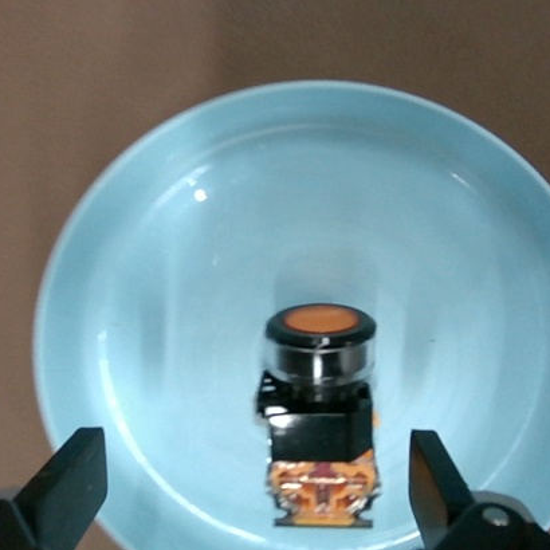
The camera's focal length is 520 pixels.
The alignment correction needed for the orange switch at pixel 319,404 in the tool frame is 19 mm to the right and 20 mm up.
